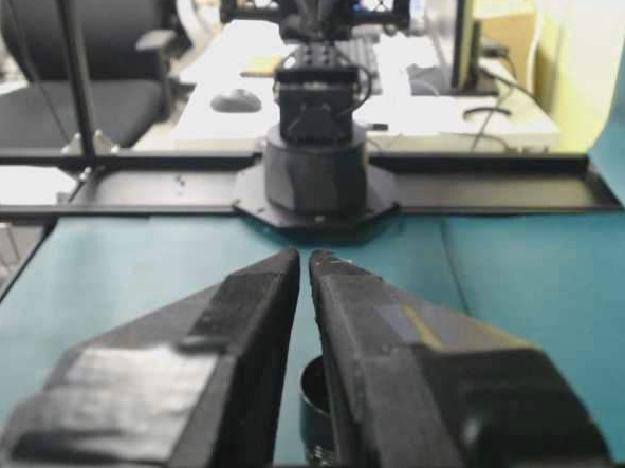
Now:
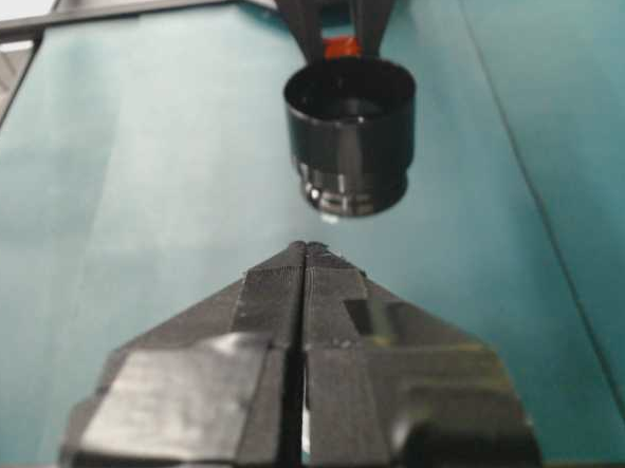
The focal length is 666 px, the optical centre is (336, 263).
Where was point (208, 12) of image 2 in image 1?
[214, 221]
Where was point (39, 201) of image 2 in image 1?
[23, 379]
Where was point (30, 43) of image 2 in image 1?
[40, 229]
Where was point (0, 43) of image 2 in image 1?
[14, 225]
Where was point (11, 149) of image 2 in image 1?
[4, 324]
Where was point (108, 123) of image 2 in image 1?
[104, 311]
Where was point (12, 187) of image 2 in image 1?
out of view
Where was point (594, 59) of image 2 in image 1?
[565, 303]
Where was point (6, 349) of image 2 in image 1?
out of view
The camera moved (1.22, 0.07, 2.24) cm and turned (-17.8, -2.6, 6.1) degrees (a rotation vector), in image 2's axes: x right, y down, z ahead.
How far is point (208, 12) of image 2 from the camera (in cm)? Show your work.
Match in image 1: (214, 221)
Lens distortion: small
Without the rotation = (214, 221) rotated by (17.8, 2.6, -6.1) degrees = (222, 16)
Shift in x = 222 - 208 = 14 px
Pixels from centre = 222 - 336 = -114 px
Depth = (focal length · move right - pixels from centre · move ahead) / shift = (666 · 1.22 - (-114) · 2.24) / 14 = (812.52 - (-255.36)) / 14 = 1067.88 / 14 = 76.3 cm
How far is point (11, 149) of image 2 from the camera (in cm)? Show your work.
Match in image 1: (4, 324)
Lens distortion: small
Without the rotation = (4, 324) rotated by (17.8, 2.6, -6.1) degrees = (35, 149)
Shift in x = 35 - 11 = 24 px
Pixels from centre = 35 - 336 = -301 px
Depth = (focal length · move right - pixels from centre · move ahead) / shift = (666 · 1.22 - (-301) · 2.24) / 24 = (812.52 - (-674.24)) / 24 = 1486.76 / 24 = 61.9 cm
